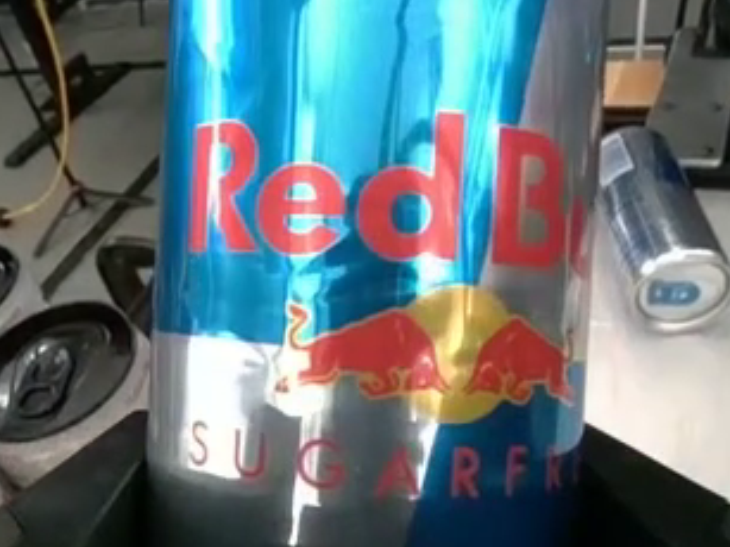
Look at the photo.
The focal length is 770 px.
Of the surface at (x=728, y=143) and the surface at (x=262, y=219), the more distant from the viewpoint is the surface at (x=728, y=143).
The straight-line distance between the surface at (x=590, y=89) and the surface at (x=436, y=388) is 3.6 cm.
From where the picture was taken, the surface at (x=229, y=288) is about 7.6 cm away.
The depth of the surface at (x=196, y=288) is 7.9 cm.
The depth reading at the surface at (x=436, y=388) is 7.3 cm.
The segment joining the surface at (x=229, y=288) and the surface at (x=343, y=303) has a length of 1.2 cm.
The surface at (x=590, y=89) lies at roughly 8.4 cm from the camera.
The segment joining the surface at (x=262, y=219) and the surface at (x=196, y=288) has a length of 1.1 cm.
